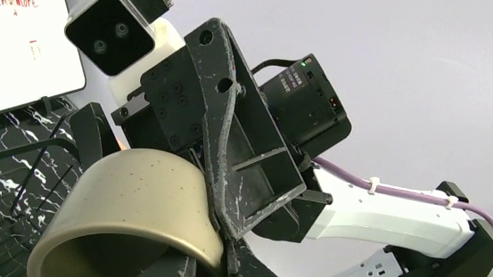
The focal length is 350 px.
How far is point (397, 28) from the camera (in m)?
0.58
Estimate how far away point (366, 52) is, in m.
0.61
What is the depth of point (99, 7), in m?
0.20
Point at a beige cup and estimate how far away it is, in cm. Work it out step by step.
Location: (138, 204)
Edge pixels: (59, 210), (222, 248)
Size in the image = √((222 - 59)² + (248 - 210)²) = 167 px
Actual size ≈ 5.3 cm
Distance from the camera = focal length × actual size / size in the image = 350 × 5.3 / 167 = 11.1 cm
